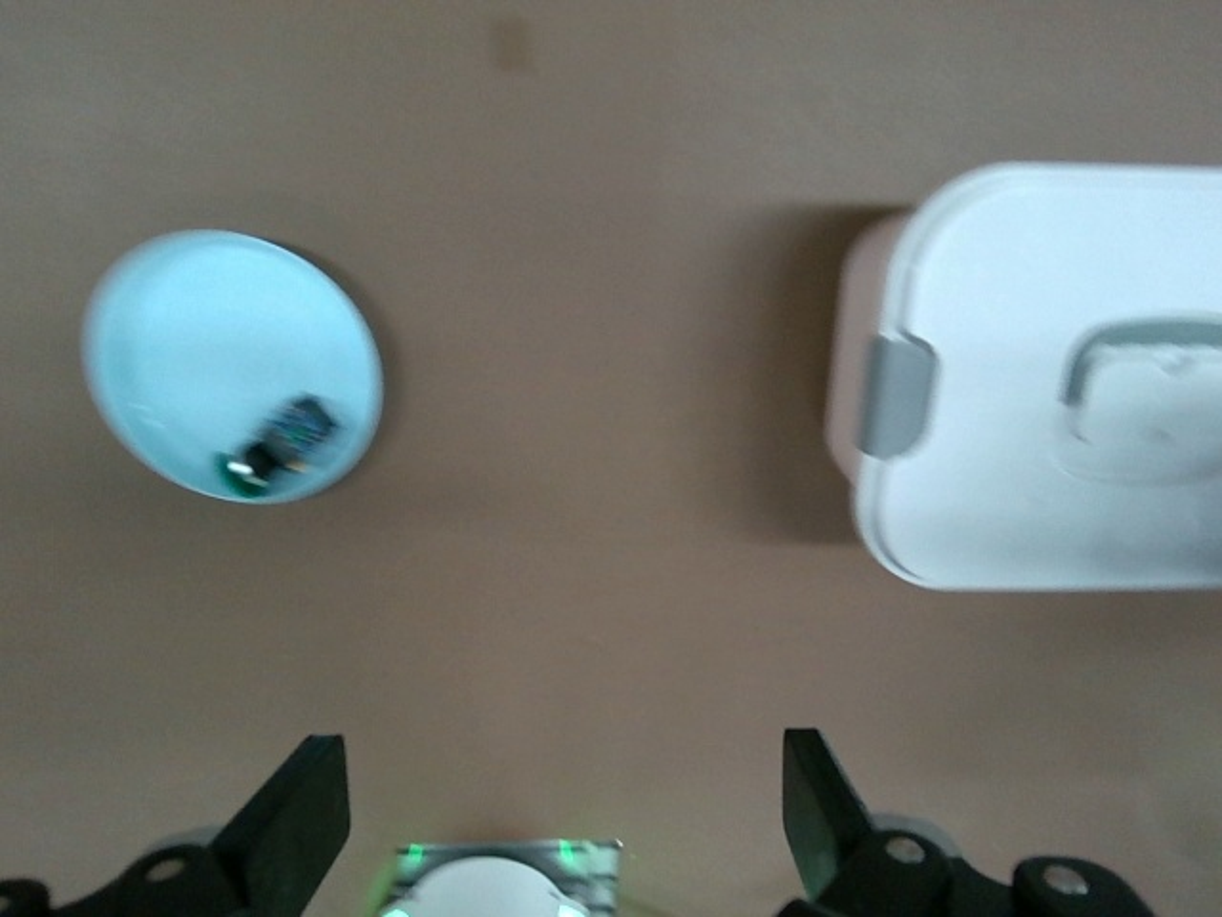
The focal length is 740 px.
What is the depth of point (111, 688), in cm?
58.6
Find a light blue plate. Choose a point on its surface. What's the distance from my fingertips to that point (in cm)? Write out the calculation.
Where the fingertips would meet: pixel (570, 746), depth ≈ 16.4 cm
Light blue plate: pixel (210, 325), depth ≈ 50.1 cm
Ahead = object depth - fingertip depth = 50.1 - 16.4 = 33.7 cm
Right of the fingertips ≈ -26.7 cm
Down from the fingertips ≈ -15.8 cm
Straight-line distance = √(ahead² + right² + down²) = √(33.7² + (-26.7)² + (-15.8)²) = 45.8 cm
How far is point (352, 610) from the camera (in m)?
0.579
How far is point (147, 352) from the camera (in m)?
0.502
